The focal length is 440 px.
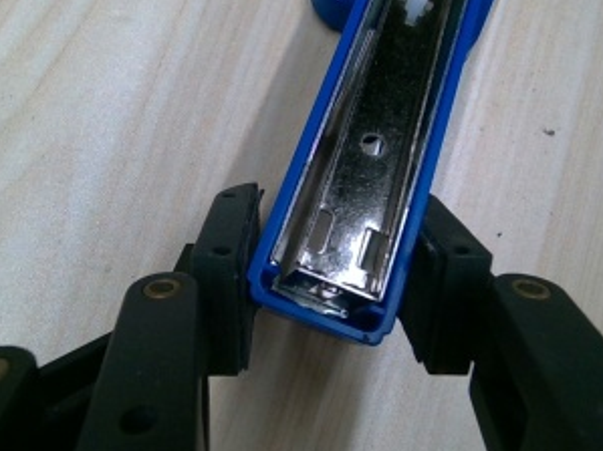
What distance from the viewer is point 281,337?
0.367ft

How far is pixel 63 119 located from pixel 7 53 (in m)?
0.024

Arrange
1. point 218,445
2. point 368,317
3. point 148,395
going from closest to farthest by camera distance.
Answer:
1. point 148,395
2. point 368,317
3. point 218,445

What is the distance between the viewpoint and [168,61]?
0.120 m

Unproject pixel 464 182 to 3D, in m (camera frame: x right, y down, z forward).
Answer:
(0.047, -0.012, 0.125)

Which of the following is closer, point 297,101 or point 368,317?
point 368,317

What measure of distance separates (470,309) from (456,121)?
69mm

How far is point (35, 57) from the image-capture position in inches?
4.56

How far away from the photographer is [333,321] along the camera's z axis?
77 mm

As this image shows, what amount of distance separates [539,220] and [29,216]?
0.138m

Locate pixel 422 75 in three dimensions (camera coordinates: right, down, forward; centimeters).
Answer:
(2.4, -3.0, 8.6)

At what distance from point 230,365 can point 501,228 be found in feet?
0.285

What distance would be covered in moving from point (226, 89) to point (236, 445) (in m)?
0.093

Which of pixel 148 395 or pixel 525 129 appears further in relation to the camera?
pixel 525 129

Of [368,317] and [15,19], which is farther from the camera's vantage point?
[15,19]

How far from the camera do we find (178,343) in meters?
0.060

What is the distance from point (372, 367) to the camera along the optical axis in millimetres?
113

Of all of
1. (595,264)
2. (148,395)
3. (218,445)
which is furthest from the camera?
(595,264)

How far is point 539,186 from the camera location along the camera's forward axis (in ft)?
0.421

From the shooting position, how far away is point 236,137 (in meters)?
0.119

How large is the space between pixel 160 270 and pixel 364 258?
0.186ft

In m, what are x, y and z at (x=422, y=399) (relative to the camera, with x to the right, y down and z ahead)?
(0.031, 0.045, 0.114)

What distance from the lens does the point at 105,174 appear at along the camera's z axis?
113mm
